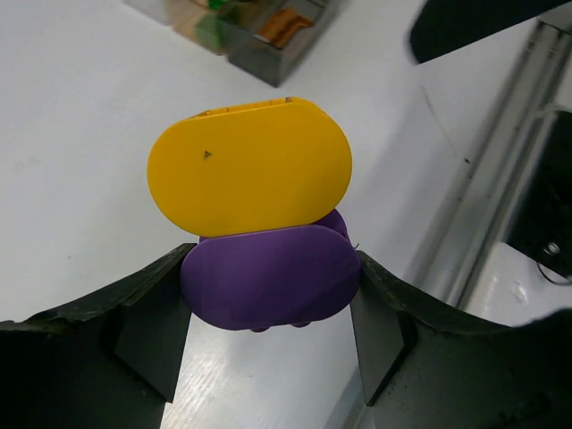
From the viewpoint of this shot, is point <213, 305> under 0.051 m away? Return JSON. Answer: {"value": false}
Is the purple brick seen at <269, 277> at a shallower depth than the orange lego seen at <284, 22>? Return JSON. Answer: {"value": true}
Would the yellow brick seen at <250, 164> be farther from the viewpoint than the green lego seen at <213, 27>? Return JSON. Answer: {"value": false}
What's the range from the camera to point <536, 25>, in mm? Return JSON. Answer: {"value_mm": 488}
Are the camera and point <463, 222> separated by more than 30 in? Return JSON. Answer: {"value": false}
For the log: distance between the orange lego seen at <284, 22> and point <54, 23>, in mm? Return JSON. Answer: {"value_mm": 278}
